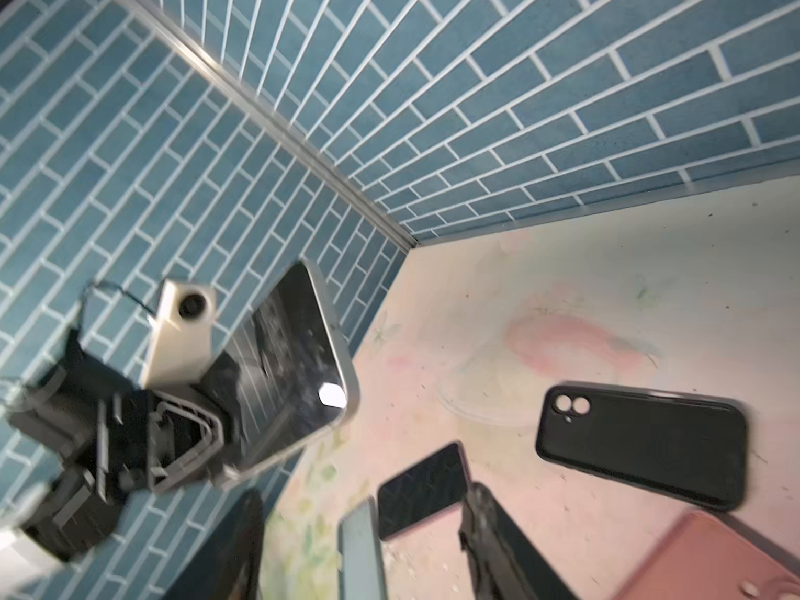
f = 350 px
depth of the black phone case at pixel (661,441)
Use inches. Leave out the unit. 11.6
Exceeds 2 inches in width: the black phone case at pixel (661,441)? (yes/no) yes
